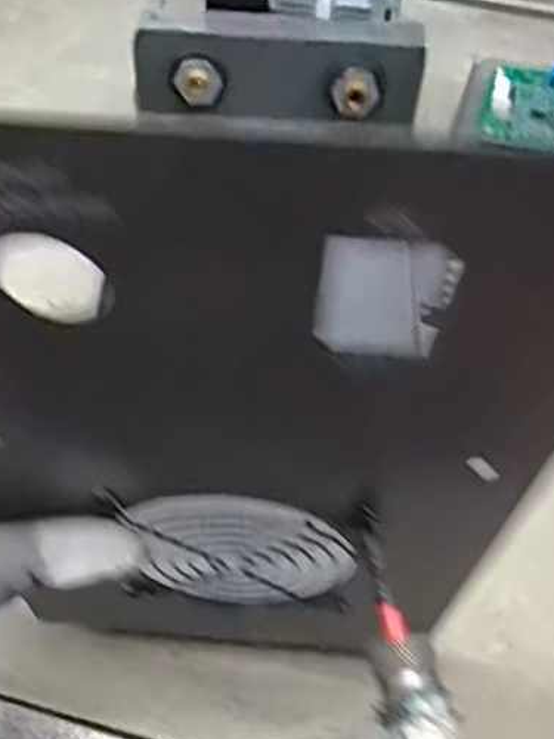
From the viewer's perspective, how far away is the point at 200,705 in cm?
36.9

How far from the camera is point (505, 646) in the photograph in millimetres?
386

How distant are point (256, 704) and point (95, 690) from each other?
3.05 inches

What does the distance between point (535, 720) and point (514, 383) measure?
0.185 metres

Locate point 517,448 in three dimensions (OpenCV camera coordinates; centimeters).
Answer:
(13.0, 4.5, 45.1)

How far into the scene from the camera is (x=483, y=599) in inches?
15.75

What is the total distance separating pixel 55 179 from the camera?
0.510 feet

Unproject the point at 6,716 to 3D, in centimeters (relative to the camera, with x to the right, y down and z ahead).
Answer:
(-12.4, 15.9, 35.2)

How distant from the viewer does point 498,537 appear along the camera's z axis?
42.2 centimetres

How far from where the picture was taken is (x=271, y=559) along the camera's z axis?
280 millimetres

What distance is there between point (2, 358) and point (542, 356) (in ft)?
1.024

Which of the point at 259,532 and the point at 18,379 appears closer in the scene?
the point at 259,532

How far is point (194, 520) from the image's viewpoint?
0.885ft

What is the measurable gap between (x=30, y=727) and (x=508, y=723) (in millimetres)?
221

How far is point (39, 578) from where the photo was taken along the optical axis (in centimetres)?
25.3

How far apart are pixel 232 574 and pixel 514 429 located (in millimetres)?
224

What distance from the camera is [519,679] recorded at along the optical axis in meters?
0.376

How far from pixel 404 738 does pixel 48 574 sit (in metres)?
0.121

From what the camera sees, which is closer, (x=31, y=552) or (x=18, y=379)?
(x=31, y=552)

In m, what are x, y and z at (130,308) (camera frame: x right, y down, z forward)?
(-0.059, -0.023, 0.334)
